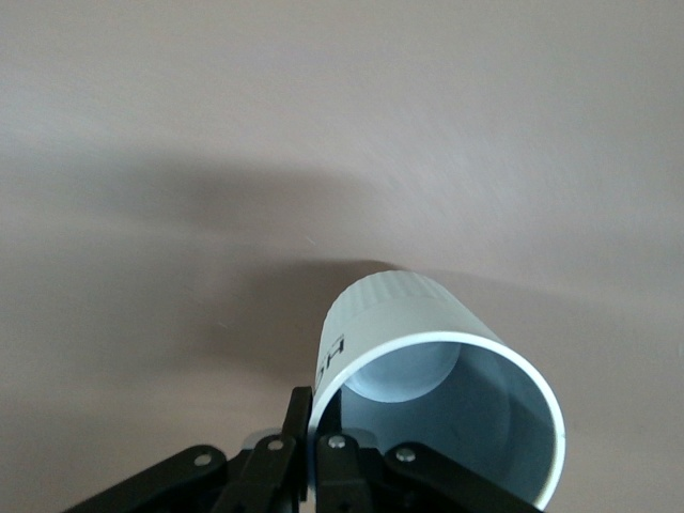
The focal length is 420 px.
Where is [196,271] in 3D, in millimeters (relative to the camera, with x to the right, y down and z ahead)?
(-83, 8, 231)

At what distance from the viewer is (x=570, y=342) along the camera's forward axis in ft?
0.80

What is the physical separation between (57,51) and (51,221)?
3.44 inches

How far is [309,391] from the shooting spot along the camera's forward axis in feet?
0.51

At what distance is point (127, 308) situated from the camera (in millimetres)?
235

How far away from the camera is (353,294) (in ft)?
0.64

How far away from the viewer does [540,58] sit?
211 mm

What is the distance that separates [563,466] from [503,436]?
14.2 centimetres

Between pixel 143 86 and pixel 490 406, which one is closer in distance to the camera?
pixel 490 406

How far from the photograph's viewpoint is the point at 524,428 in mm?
149

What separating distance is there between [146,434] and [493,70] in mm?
287

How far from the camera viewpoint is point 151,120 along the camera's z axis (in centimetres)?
21.5

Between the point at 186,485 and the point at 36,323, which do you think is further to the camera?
the point at 36,323

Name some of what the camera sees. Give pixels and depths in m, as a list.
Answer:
- cup (438, 374): 0.219 m

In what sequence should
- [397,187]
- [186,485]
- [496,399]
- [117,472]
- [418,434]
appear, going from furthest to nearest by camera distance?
[117,472], [397,187], [418,434], [496,399], [186,485]

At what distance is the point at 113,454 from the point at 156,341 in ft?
0.27

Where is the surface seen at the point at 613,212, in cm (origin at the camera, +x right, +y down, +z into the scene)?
(14.9, -2.6, 22.7)

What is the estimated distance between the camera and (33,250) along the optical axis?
0.746ft
